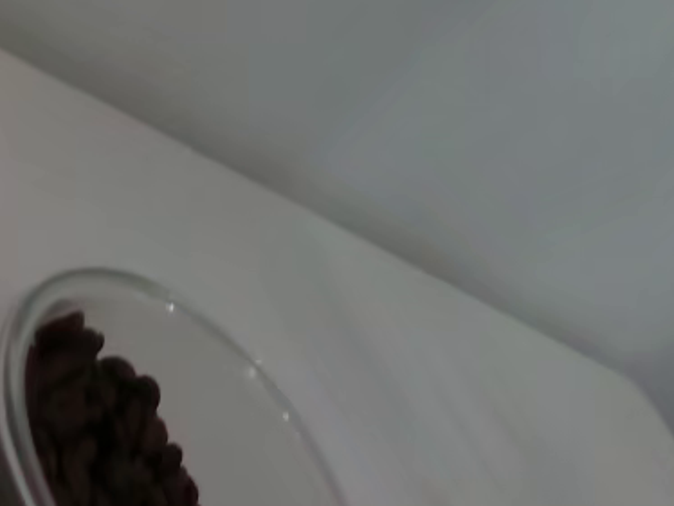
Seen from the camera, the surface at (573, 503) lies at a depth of 24 inches.
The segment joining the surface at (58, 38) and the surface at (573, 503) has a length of 14 inches.
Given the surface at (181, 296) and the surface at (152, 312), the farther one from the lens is the surface at (181, 296).
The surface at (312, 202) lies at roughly 23 inches from the camera.
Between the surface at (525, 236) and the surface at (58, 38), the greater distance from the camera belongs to the surface at (525, 236).
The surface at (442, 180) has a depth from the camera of 24 inches.
